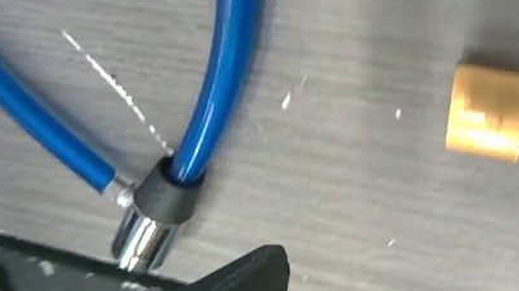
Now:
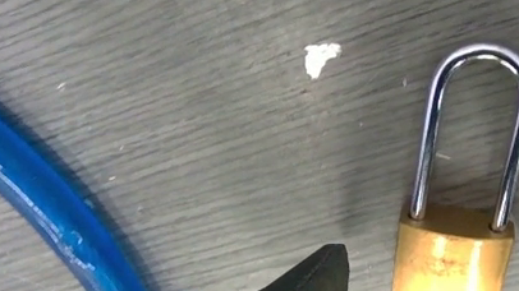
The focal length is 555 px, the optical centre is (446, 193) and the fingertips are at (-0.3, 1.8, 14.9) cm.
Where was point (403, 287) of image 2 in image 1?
[451, 129]
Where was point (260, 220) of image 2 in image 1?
[380, 14]
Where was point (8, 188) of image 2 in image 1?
out of view
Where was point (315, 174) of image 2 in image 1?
out of view
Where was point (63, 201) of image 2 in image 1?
out of view
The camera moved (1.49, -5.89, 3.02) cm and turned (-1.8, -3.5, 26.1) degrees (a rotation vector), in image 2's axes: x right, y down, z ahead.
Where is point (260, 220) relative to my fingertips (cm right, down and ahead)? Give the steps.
Same point in image 1: (380, 14)
Lens distortion: small
With the camera's turn undone = (380, 14) rotated by (1.8, 3.5, -26.1) degrees = (337, 37)
Shift in y = 37 - 220 = -183 px
Pixels from centre = 37 - 193 = -156 px
Depth = (focal length * move down - pixels from centre * move ahead) / shift = (555 * (-5.89) - (-156) * 3.02) / (-183) = (-3268.95 - (-471.12)) / (-183) = -2797.83 / (-183) = 15.3 cm
Right of the camera = (x - centre x) * depth / focal length = (260 - 446) * 15.3 / 555 = -5.1 cm
Down from the camera = (y - centre y) * depth / focal length = (220 - 193) * 15.3 / 555 = 0.7 cm
From the fingertips = (right, down, depth) - fingertips = (-5.1, 0.7, 15.3) - (-0.3, 1.8, 14.9) = (-4.8, -1.1, 0.4) cm
Between the fingers? maybe
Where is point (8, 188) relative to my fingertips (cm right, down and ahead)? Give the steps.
Same point in image 1: out of view, so can't triangulate
Depth ~ 13.3 cm
Right of the camera ~ -10.7 cm
Down from the camera ~ -0.1 cm
From the fingertips = (right, down, depth) - fingertips = (-10.7, -0.1, 13.3) - (-0.3, 1.8, 14.9) = (-10.4, -1.9, -1.6) cm
Between the fingers? no
